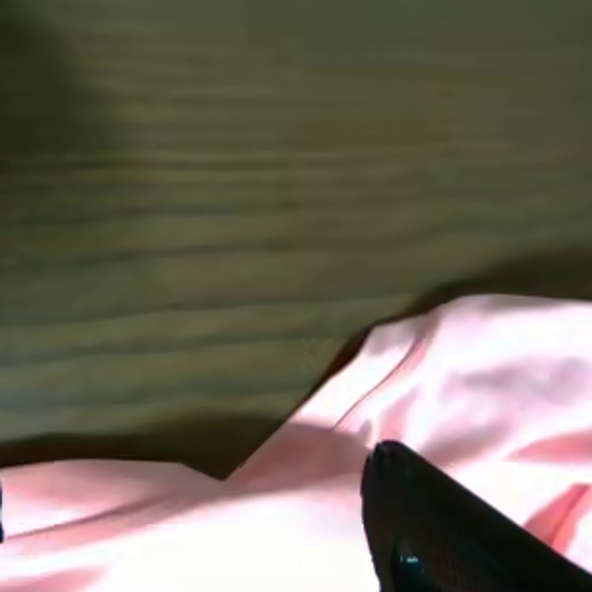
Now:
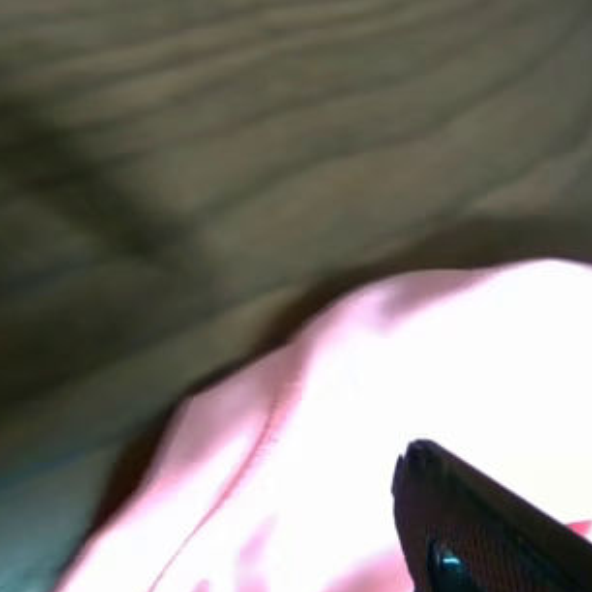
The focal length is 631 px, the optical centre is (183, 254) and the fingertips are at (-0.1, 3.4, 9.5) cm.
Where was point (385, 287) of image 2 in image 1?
[485, 297]
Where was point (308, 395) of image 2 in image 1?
[434, 346]
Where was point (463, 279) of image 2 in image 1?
[538, 303]
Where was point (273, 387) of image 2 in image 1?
[419, 333]
